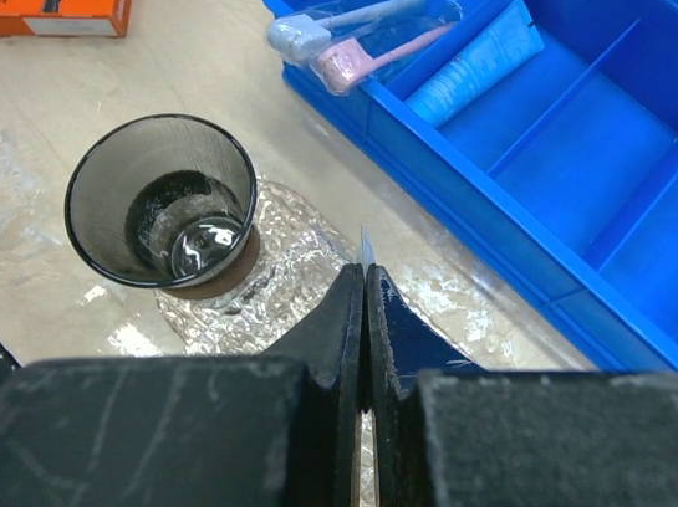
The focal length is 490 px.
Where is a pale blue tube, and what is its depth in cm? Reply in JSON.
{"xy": [508, 42], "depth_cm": 36.4}
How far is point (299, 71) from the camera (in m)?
0.343
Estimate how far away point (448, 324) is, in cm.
31.6
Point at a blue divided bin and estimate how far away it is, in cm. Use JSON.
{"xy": [597, 178], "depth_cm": 35.3}
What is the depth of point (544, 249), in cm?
25.1
